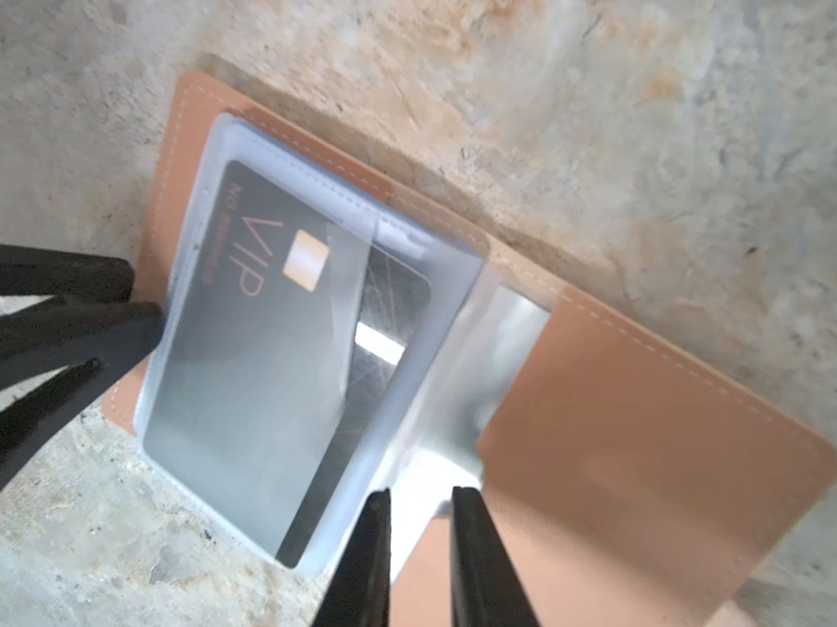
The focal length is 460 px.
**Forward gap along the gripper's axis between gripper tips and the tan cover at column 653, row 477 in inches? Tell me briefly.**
Looks like 0.4 in.

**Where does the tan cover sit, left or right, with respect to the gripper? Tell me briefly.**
That's right.

